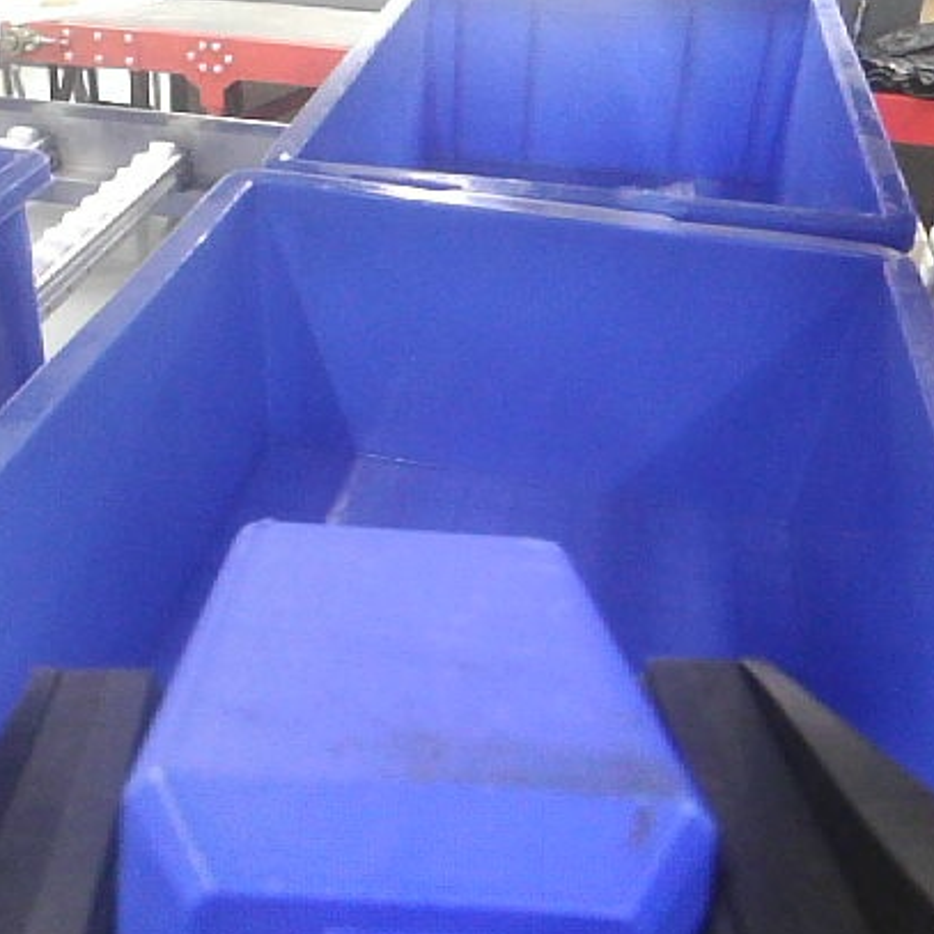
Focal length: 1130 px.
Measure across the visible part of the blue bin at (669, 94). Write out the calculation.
Physical size ≈ 35.8 cm
Edge pixels: (352, 53), (880, 122)
Size in the image = sqrt((880 - 352)^2 + (122 - 53)^2) = 532 px
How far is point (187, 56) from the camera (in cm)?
177.7
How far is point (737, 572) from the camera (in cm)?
61.0
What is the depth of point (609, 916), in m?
0.07
